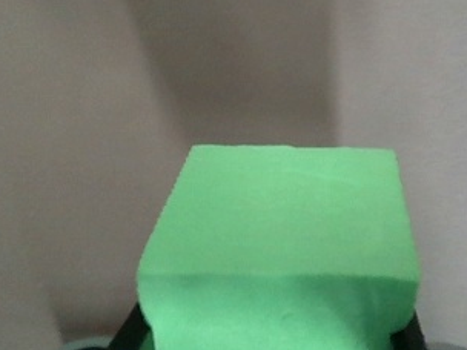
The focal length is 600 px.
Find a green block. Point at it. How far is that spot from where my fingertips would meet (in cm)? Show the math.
Where the fingertips would meet: pixel (279, 329), depth ≈ 16.4 cm
Green block: pixel (278, 274), depth ≈ 12.2 cm
Forward = object depth - fingertip depth = 12.2 - 16.4 = -4.2 cm
Right of the fingertips ≈ 0.3 cm
Down from the fingertips ≈ -2.8 cm
Distance = √(forward² + right² + down²) = √((-4.2)² + 0.3² + (-2.8)²) = 5.1 cm
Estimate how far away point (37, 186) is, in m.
0.27
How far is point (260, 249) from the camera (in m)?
0.13
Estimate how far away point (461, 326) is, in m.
0.27
